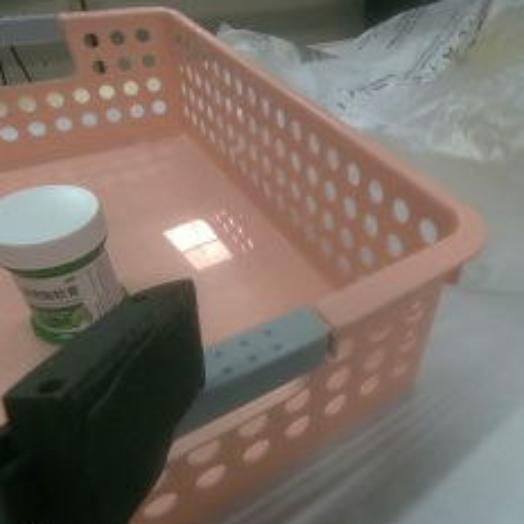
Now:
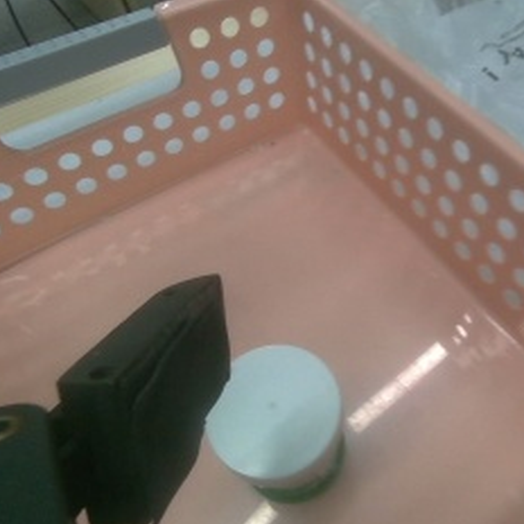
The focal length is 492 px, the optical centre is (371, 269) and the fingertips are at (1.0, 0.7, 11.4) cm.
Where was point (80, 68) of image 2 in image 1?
out of view
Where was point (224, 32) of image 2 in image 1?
[114, 41]
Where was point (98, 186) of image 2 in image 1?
out of view
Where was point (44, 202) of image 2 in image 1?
out of view
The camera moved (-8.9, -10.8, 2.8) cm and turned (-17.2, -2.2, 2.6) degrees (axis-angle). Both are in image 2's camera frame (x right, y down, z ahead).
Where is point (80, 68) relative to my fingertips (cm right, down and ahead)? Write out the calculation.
Same point in image 1: out of view, so can't triangulate
Estimated depth ≈ 19.8 cm
Right of the camera = (x - centre x) × depth / focal length = (80 - 371) × 19.8 / 492 = -11.7 cm
Down from the camera = (y - centre y) × depth / focal length = (68 - 269) × 19.8 / 492 = -8.1 cm
From the fingertips = (right, down, depth) - fingertips = (-11.7, -8.1, 19.8) - (1.0, 0.7, 11.4) = (-12.7, -8.8, 8.4) cm
Would the fingertips close on that exact spot? no
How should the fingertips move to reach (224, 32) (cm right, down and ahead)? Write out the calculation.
Same point in image 1: (114, 41)
Lens distortion: small
With the camera's turn undone = (114, 41) rotated by (17.2, 2.2, -2.6) degrees = (71, -151)
Parallax in y = -151 - 32 = -183 px
Pixels from centre = -151 - 269 = -420 px
Depth = (focal length × move down - pixels from centre × move ahead) / parallax = (492 × (-10.8) - (-420) × 2.8) / (-183) = (-5313.6 - (-1176)) / (-183) = -4137.6 / (-183) = 22.6 cm
Right of the camera = (x - centre x) × depth / focal length = (224 - 371) × 22.6 / 492 = -6.8 cm
Down from the camera = (y - centre y) × depth / focal length = (32 - 269) × 22.6 / 492 = -10.9 cm
From the fingertips = (right, down, depth) - fingertips = (-6.8, -10.9, 22.6) - (1.0, 0.7, 11.4) = (-7.8, -11.6, 11.2) cm
Would the fingertips close on that exact spot? no
